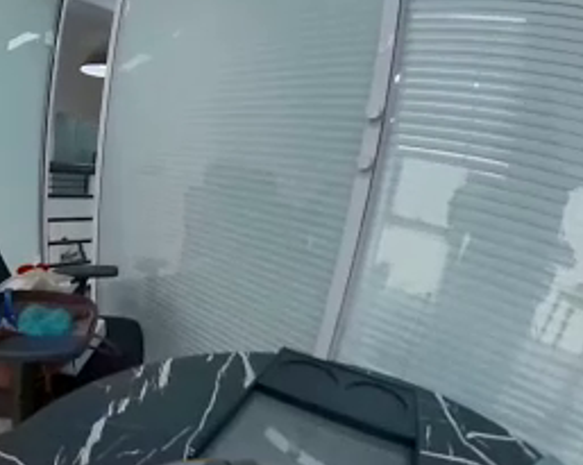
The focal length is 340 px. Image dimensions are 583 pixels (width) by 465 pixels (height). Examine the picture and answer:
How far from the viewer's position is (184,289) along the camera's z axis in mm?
972

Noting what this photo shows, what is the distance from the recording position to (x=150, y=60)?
1046 millimetres

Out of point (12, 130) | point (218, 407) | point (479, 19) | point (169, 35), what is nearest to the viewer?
point (218, 407)

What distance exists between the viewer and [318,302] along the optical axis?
0.733m

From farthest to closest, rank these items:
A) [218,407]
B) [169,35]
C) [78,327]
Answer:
[169,35] → [78,327] → [218,407]

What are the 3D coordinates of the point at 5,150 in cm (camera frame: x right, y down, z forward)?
(-158.4, -53.3, 153.7)

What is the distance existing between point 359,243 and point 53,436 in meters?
0.602

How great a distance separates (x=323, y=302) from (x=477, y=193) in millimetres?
366

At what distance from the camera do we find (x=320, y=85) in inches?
28.63

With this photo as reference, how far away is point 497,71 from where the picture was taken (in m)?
0.545

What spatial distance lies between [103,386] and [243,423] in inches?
9.04

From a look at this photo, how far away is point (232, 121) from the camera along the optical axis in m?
0.861

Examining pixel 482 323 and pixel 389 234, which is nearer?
pixel 482 323

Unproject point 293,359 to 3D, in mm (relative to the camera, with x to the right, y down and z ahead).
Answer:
(7, 175, 454)

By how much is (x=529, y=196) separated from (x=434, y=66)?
0.278m

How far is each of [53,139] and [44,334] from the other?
161.0 centimetres

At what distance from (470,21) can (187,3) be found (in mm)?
804

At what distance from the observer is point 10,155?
5.135 feet

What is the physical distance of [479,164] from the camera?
569mm

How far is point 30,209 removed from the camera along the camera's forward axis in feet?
5.640

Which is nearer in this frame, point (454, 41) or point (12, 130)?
point (454, 41)

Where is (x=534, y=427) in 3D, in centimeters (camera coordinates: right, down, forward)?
(44.0, 31.6, 49.1)

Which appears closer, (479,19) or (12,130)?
(479,19)
